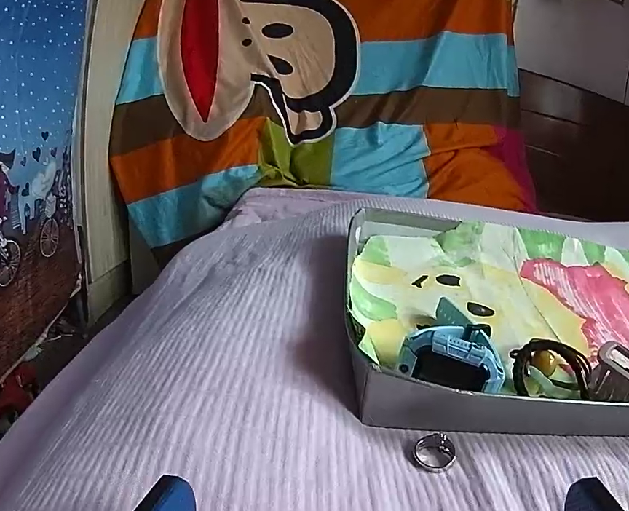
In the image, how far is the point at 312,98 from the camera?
136.7 cm

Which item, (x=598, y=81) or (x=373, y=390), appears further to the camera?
(x=598, y=81)

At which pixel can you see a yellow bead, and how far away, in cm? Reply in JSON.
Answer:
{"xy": [547, 365], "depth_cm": 23.4}

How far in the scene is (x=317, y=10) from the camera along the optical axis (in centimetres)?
136.9

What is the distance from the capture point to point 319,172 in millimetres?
1249

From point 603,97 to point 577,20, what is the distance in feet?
1.120

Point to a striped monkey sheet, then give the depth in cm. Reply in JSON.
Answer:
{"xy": [329, 52], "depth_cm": 138.2}

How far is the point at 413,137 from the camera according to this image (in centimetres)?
130.8

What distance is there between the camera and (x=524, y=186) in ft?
4.279

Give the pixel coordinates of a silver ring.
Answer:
[432,453]

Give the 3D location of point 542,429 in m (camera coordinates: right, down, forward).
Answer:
(0.118, 0.088, 0.199)

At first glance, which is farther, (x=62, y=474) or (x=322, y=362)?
(x=322, y=362)

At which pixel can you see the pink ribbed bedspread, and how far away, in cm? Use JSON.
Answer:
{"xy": [278, 430], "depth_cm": 17.4}

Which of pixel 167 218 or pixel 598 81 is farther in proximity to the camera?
pixel 598 81

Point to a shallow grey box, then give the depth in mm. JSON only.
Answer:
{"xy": [533, 417], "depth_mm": 195}

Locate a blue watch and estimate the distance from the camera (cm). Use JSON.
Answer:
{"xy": [451, 357], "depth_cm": 20.4}

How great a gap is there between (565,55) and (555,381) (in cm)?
170.6

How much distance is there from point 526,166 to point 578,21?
28.13 inches

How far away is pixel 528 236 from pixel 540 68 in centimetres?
143.5

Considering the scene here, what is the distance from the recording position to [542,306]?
346mm

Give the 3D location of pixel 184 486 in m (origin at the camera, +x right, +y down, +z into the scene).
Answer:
(-0.035, 0.056, 0.099)

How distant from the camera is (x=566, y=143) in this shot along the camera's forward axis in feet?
4.917

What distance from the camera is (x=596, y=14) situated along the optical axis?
1.369m
